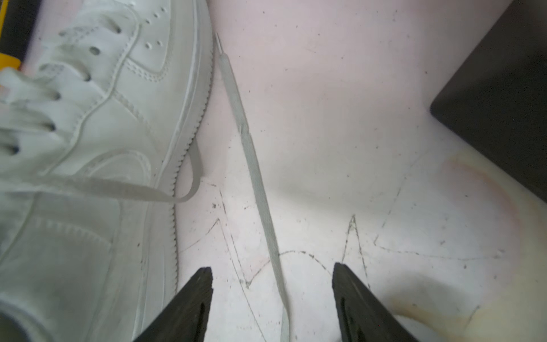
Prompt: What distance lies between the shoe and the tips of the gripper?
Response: 107 millimetres

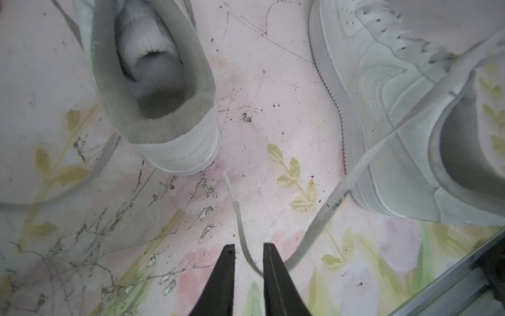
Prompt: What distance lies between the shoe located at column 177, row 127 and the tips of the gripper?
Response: 72 millimetres

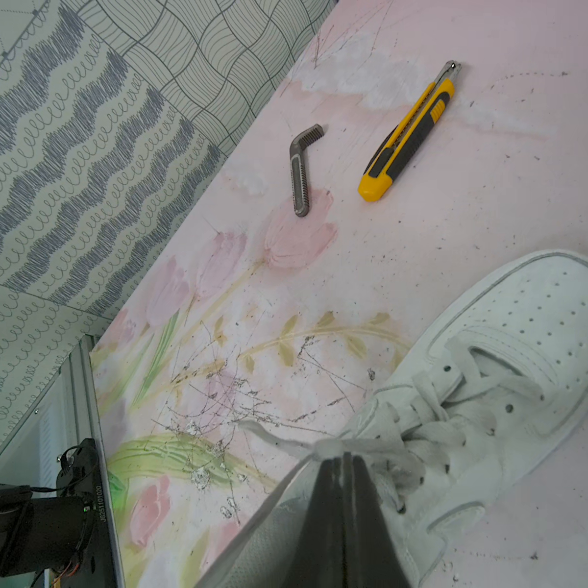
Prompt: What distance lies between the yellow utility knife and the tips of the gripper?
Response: 298 millimetres

